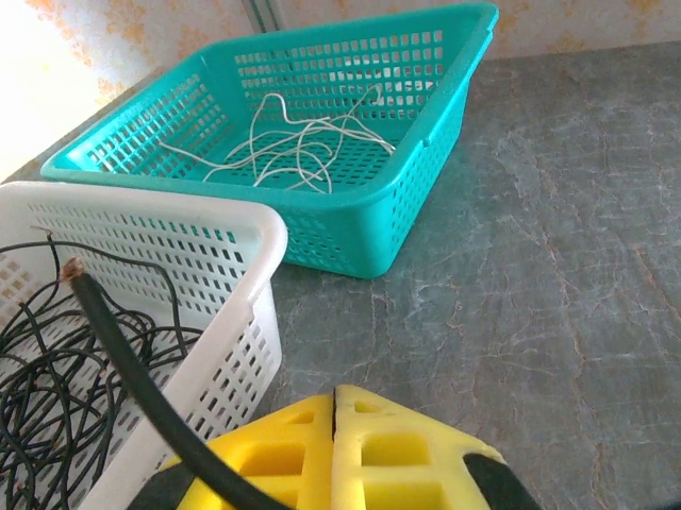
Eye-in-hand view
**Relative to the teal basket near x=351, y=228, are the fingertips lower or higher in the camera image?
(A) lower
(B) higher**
(A) lower

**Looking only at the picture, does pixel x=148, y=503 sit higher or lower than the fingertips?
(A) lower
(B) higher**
(A) lower

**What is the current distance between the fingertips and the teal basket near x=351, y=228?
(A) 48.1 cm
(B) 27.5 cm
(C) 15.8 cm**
(C) 15.8 cm

